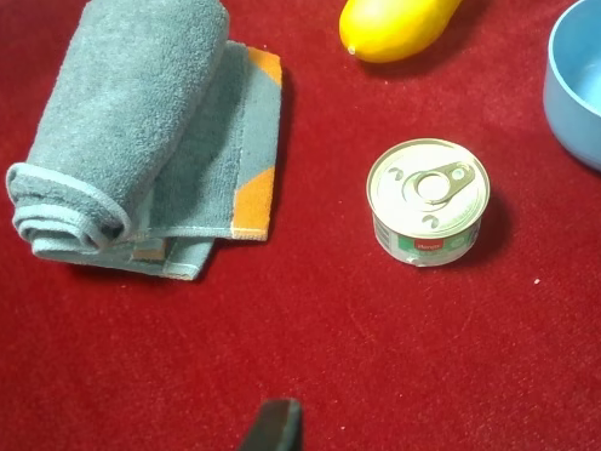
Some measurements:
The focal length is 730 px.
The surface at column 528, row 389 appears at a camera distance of 353 millimeters.
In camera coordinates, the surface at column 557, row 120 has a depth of 415 millimeters.
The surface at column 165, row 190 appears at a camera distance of 409 millimeters.
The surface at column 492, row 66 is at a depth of 473 millimeters.
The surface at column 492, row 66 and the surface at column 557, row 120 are 76 millimeters apart.
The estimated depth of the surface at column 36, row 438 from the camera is 369 millimeters.
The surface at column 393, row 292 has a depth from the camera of 389 millimeters.
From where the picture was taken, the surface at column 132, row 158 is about 375 millimeters away.
